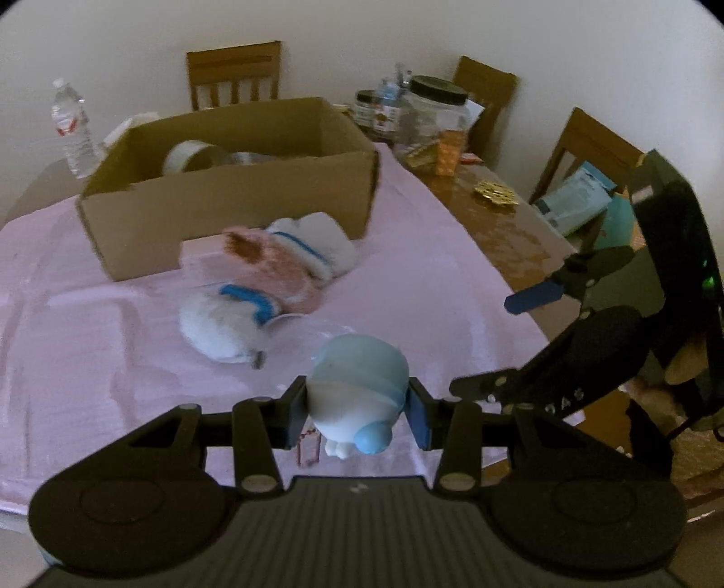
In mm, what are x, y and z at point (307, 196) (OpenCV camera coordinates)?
(-46, -100, 298)

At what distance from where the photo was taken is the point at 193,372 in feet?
0.786

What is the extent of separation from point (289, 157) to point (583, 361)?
468 millimetres

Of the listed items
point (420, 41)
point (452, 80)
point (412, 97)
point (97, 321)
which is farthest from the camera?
point (452, 80)

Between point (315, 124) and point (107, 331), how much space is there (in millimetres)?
385

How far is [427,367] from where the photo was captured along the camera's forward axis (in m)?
0.262

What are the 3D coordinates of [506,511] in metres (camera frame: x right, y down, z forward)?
(0.027, 0.037, 0.048)

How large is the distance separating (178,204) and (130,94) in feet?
4.265

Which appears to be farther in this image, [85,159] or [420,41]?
[420,41]

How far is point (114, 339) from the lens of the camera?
0.811 feet

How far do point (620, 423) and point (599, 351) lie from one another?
69.9cm

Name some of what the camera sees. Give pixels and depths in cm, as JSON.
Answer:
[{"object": "blue toy", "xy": [358, 385], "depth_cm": 12.4}, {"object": "pink cloth", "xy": [407, 290], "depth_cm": 31.7}]

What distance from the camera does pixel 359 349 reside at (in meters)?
0.134

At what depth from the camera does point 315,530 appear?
47 mm

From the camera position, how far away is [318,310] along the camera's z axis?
0.290 m

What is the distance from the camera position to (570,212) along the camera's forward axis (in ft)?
2.535

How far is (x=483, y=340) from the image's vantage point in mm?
284

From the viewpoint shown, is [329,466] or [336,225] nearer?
[329,466]
